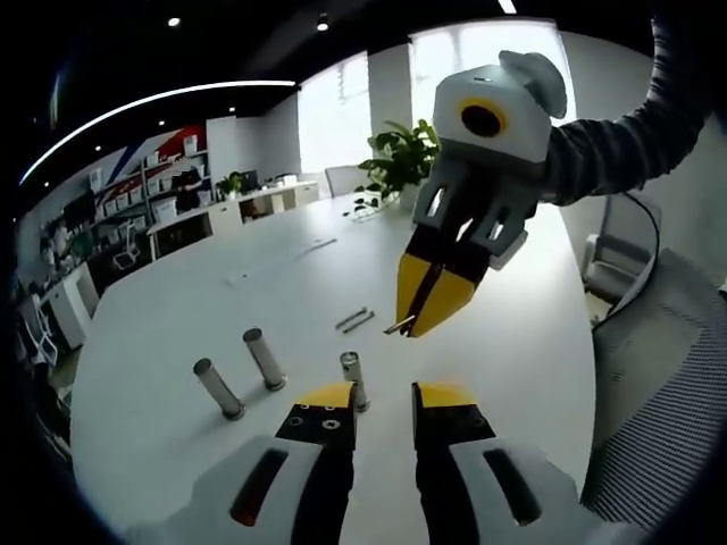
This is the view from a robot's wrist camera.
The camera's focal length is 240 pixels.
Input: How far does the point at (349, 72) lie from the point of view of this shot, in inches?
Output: 102.6
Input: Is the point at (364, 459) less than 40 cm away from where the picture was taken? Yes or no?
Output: yes
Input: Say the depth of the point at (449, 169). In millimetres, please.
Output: 151
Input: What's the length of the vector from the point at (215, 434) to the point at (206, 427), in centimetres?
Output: 1.4
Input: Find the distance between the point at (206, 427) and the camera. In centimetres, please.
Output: 14.9
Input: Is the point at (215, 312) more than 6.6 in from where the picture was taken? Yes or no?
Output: yes
